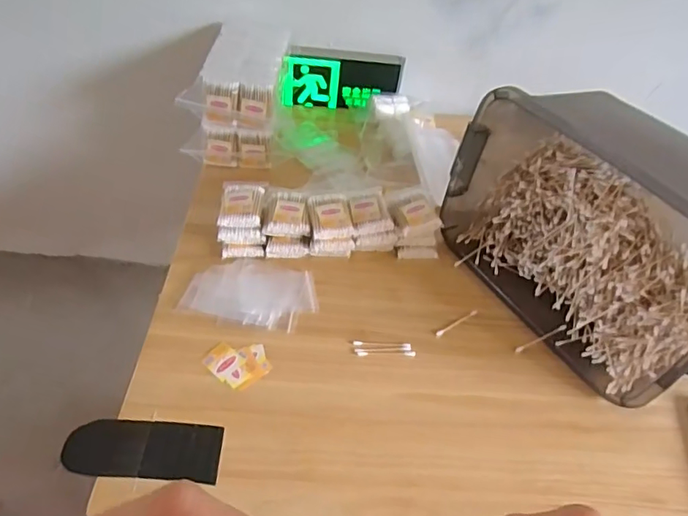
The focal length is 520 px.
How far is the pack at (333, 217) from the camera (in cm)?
72.5
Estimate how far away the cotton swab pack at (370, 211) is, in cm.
73.6
